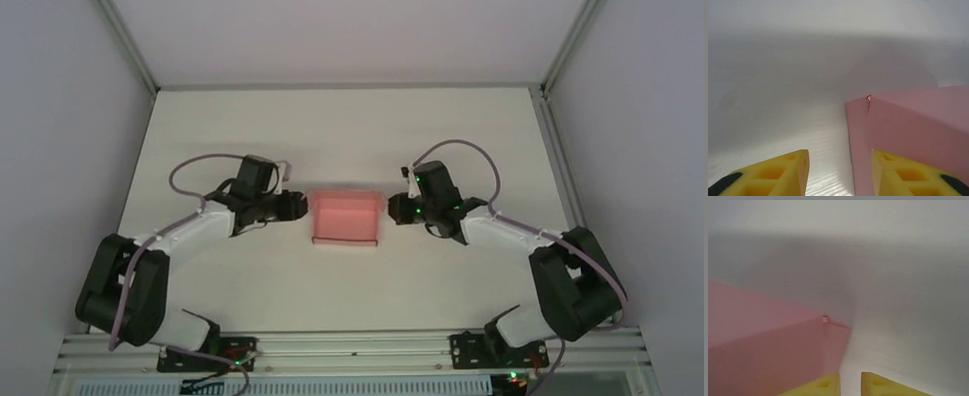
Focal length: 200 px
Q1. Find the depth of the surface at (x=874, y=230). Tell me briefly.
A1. About 6.8 in.

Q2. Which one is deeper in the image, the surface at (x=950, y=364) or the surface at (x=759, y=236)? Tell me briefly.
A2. That's the surface at (x=759, y=236).

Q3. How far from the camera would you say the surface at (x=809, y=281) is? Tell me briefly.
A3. 7.6 in from the camera.

